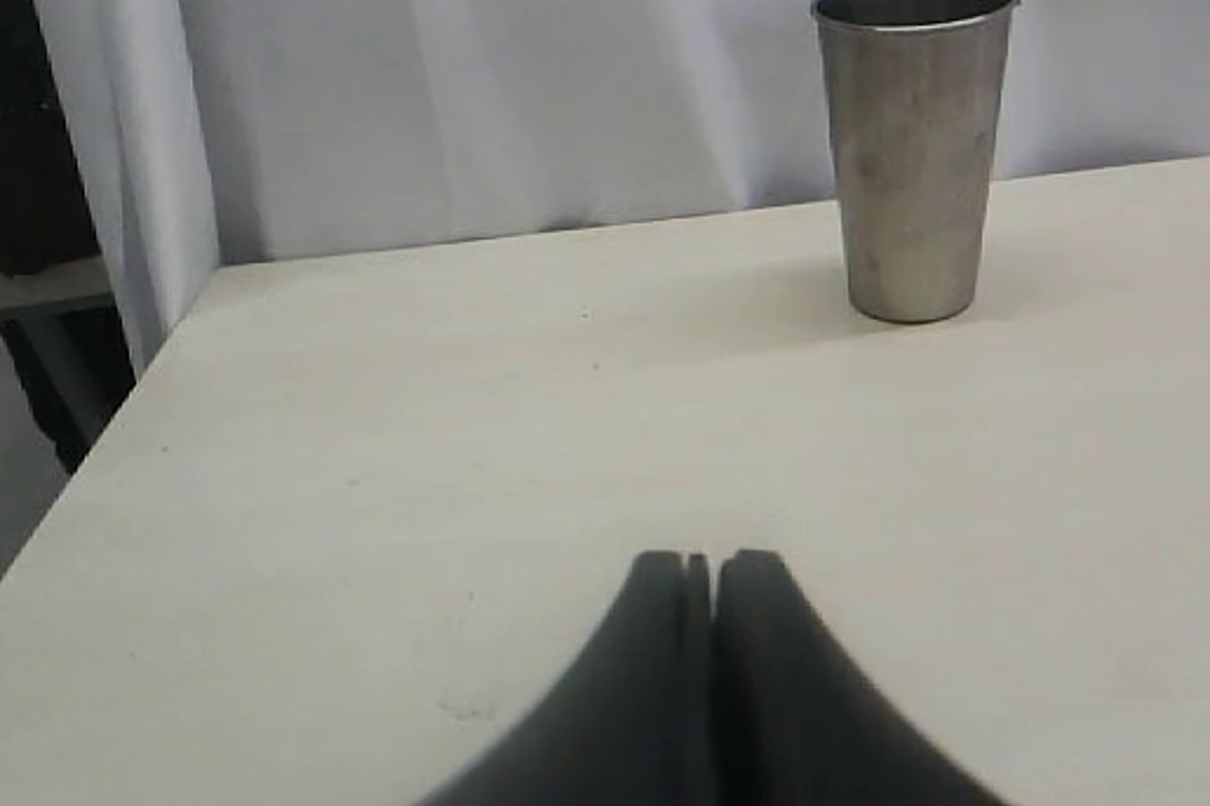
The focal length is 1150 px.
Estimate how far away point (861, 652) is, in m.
0.370
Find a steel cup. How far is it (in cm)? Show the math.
Position in the image: (917, 144)
Edges: (830, 149), (995, 149)
Apparent size = 995 − 830 = 165 px
True size ≈ 7.2 cm
Distance = focal length × true size / apparent size = 1150 × 7.2 / 165 = 50.2 cm
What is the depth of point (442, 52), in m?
0.631
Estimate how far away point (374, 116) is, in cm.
64.8
